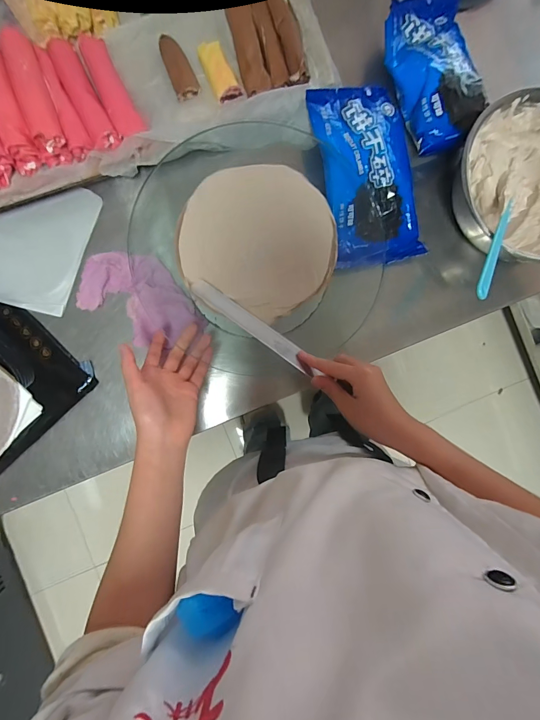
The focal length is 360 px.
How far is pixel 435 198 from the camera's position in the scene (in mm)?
567

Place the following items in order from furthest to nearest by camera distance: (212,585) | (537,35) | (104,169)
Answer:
(537,35) > (104,169) > (212,585)

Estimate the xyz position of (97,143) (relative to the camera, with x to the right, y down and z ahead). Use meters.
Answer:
(-0.238, -0.299, 0.490)

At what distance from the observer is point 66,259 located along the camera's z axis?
1.657 ft

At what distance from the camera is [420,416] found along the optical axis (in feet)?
5.11

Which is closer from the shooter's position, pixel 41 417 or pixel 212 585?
pixel 212 585

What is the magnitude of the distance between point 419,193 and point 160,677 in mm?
653

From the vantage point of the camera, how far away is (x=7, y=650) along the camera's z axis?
1.01 metres

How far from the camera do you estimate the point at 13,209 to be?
488 millimetres

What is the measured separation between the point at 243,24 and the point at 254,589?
2.253 ft

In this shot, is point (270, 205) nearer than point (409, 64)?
Yes

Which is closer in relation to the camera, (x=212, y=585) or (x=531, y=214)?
(x=212, y=585)

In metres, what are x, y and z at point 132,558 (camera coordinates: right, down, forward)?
(-0.128, 0.185, 0.331)

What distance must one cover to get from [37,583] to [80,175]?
4.208ft

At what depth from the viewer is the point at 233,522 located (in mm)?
332

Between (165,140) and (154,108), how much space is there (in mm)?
67

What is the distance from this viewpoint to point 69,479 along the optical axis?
1.663ft

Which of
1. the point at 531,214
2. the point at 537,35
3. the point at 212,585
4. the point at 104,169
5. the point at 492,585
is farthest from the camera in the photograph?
the point at 537,35

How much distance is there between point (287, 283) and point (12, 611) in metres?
1.32

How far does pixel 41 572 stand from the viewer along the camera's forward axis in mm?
1160

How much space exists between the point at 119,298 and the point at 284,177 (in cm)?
28.4

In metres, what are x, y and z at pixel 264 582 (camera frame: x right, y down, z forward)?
(-0.003, 0.133, 0.212)

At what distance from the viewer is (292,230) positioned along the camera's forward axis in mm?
436
